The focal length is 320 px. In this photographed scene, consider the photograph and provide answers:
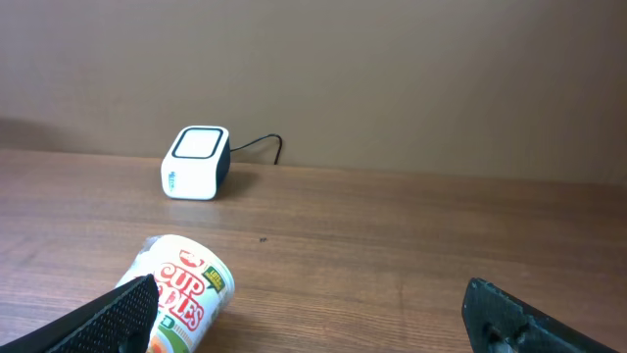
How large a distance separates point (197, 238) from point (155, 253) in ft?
0.54

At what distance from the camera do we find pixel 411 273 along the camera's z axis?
36.9 centimetres

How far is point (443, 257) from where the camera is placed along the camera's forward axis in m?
0.40

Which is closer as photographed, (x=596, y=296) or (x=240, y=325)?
(x=240, y=325)

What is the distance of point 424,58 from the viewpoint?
530 mm

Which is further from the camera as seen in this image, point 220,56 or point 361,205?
point 220,56

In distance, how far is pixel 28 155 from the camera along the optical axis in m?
0.67

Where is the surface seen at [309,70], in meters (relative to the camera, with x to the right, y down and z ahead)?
(-0.002, -0.186, 0.560)

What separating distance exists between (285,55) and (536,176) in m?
0.52

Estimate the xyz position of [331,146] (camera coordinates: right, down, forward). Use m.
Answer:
(0.041, -0.056, 0.618)

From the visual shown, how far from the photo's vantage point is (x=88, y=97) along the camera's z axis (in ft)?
2.07

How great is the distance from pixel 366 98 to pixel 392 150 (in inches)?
4.44

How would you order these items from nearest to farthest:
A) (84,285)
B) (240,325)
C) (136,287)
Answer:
(136,287) < (240,325) < (84,285)

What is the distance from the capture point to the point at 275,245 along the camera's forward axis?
1.351 feet

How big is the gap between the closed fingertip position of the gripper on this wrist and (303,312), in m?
0.24

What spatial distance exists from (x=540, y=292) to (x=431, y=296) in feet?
0.41

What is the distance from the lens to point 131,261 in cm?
38.0

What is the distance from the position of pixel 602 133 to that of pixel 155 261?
718 millimetres

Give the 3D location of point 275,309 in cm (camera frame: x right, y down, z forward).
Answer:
(-3.5, 13.5, 32.0)

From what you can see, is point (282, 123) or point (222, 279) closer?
point (222, 279)

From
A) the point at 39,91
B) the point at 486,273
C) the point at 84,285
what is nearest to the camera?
the point at 84,285

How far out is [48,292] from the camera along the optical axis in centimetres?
33.3

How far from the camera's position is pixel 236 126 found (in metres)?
0.62

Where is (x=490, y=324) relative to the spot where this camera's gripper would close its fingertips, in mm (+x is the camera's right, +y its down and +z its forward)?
(46, 3, -14)

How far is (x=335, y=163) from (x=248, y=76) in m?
0.23

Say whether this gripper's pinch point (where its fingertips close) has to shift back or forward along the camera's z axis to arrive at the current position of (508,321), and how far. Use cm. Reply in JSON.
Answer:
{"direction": "back", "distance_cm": 2.2}

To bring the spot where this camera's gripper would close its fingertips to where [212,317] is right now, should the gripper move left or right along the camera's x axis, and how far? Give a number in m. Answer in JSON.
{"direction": "left", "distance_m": 0.081}
